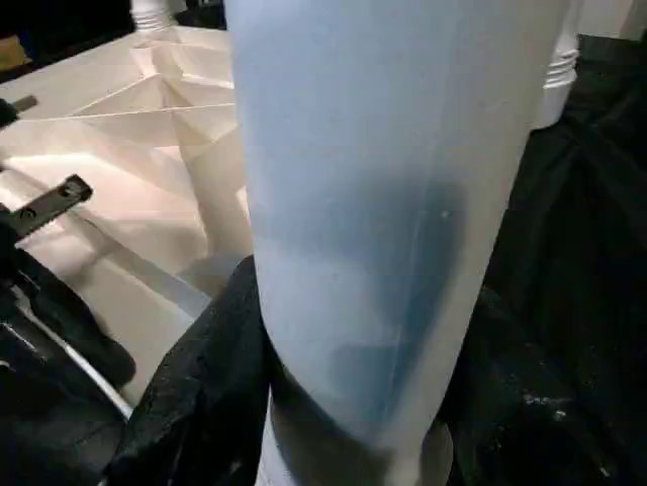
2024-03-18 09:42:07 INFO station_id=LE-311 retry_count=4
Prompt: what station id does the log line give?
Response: the station id in the log is LE-311.

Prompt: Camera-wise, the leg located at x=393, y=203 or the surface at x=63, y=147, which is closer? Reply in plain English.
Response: The leg located at x=393, y=203 is in front.

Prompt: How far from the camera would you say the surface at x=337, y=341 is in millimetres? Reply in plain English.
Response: Roughly 61 millimeters from the viewpoint.

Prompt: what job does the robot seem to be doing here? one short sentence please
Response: it seems to be handling a pale tube-like part, maybe to put together or take apart the ribbed piece it goes with.

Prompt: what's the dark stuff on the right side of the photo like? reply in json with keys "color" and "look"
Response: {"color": "black", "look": "wrinkled, like cloth or plastic sheeting"}

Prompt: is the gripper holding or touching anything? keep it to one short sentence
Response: yes, it seems to be holding a big pale, smooth, tube-shaped part.

